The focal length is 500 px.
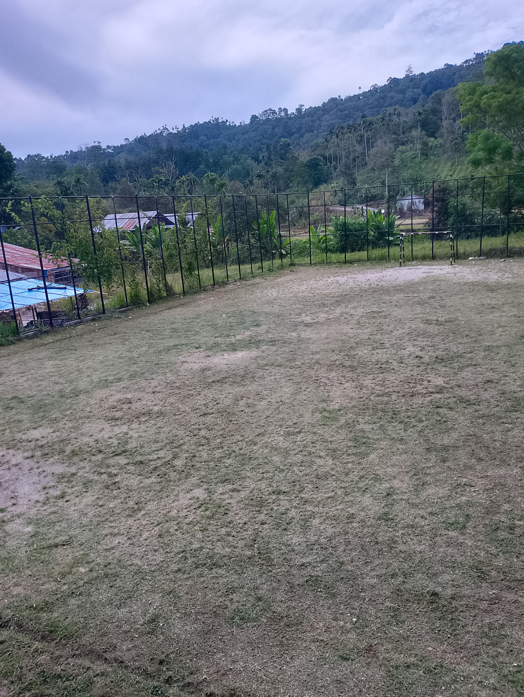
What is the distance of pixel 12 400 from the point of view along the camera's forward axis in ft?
22.7

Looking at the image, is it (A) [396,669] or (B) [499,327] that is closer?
(A) [396,669]

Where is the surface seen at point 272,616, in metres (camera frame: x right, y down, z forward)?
(0.06, 1.62, 3.00)

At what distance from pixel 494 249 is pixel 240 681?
1863cm

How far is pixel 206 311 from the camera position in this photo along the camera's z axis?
12.4m

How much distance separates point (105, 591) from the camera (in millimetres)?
3291

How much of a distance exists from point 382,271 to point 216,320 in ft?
26.4

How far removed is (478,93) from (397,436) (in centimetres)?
2486

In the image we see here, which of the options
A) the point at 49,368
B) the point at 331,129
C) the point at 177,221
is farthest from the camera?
the point at 331,129

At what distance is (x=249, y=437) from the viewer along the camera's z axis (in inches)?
209

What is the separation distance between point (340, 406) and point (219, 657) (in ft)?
11.6

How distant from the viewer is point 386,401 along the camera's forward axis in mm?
5965

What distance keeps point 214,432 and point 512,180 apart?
21414 mm

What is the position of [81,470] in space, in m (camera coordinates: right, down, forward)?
(-1.78, 1.20, 4.89)

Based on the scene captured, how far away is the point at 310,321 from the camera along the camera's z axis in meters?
10.5

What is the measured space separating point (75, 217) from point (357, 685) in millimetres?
11975

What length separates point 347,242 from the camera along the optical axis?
21.8 metres

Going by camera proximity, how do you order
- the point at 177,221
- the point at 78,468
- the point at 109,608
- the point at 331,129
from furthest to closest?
the point at 331,129 → the point at 177,221 → the point at 78,468 → the point at 109,608

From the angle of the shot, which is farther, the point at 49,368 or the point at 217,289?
the point at 217,289

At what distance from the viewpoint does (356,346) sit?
8.38 meters

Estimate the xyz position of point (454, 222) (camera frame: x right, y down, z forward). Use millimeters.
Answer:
(8700, -5688, 22516)

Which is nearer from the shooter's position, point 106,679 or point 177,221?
point 106,679

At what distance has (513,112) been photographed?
2322 centimetres
